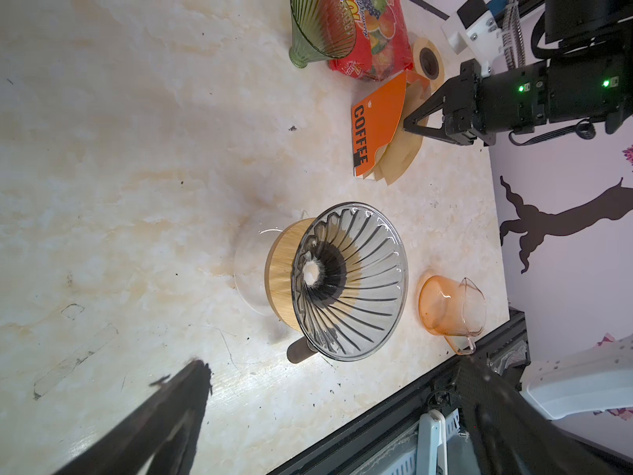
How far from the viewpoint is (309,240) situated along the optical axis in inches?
7.39

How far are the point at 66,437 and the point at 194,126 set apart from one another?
0.30 metres

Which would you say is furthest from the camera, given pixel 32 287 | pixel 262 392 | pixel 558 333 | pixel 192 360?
pixel 558 333

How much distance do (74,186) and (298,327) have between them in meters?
0.24

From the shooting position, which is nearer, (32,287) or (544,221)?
(32,287)

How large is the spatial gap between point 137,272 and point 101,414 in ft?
0.41

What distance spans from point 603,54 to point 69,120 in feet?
1.56

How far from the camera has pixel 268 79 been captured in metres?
0.36

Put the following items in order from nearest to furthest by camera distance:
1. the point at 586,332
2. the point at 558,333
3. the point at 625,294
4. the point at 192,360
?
1. the point at 192,360
2. the point at 625,294
3. the point at 586,332
4. the point at 558,333

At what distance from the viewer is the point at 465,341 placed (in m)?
0.56

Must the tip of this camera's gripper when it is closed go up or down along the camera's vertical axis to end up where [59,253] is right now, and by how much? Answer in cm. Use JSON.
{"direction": "up", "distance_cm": 3.4}

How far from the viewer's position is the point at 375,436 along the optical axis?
42.5 centimetres

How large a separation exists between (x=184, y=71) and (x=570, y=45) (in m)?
0.39

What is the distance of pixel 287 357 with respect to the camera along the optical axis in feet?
1.07

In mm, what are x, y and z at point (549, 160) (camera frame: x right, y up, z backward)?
(575, 178, -610)

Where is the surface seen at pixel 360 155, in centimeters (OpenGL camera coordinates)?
(7.0, 12.1, -40.8)

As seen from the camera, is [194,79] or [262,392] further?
[262,392]

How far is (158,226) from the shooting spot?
293mm

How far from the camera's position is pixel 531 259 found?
675 mm

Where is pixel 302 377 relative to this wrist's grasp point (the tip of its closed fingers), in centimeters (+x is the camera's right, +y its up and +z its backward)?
(-2.2, -13.1, -27.4)

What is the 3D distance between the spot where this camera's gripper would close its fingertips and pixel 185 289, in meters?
0.26

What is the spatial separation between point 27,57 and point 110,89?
0.06m

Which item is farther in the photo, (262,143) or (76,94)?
(262,143)

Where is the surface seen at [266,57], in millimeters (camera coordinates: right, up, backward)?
(-69, 234, -364)

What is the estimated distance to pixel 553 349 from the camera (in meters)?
0.66

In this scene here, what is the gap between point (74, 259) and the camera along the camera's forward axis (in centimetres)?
26.0

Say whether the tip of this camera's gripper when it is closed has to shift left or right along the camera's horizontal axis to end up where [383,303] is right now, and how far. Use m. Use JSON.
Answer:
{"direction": "right", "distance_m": 0.055}
